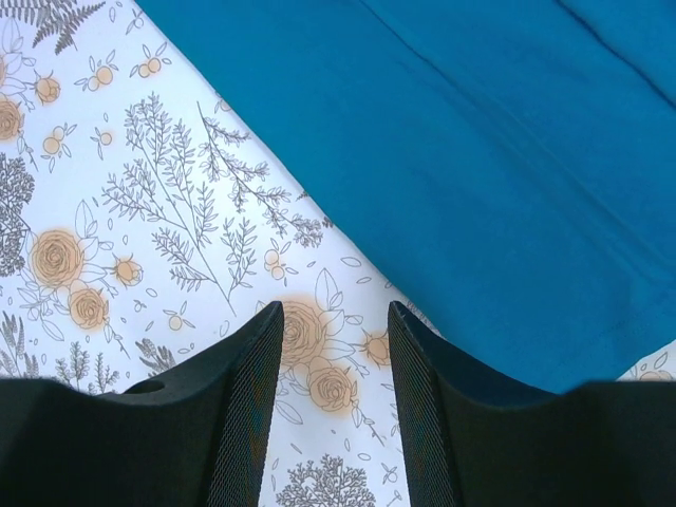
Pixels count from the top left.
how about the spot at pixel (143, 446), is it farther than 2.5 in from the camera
No

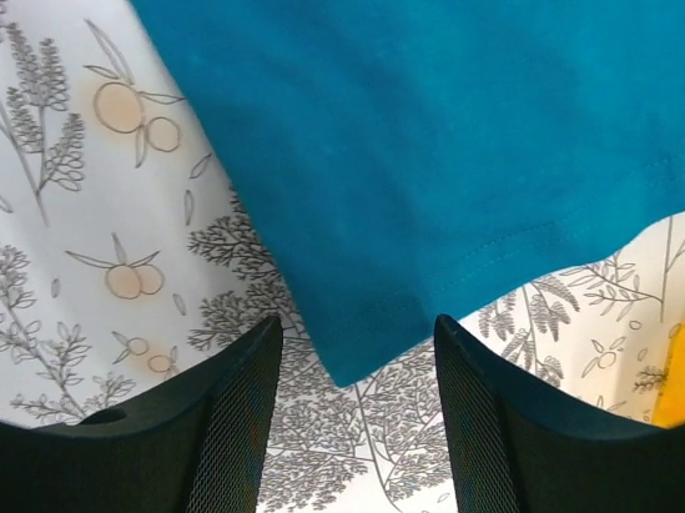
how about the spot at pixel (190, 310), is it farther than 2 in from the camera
Yes

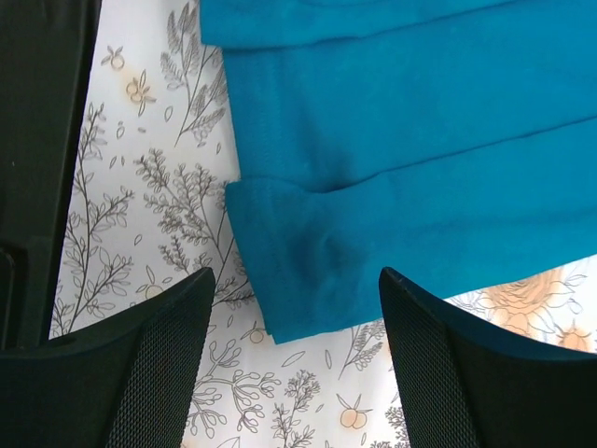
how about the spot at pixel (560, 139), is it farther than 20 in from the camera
No

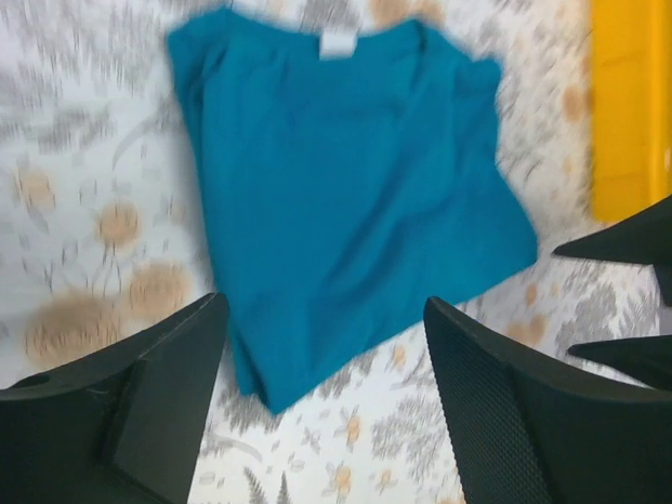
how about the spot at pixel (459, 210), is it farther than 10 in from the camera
Yes

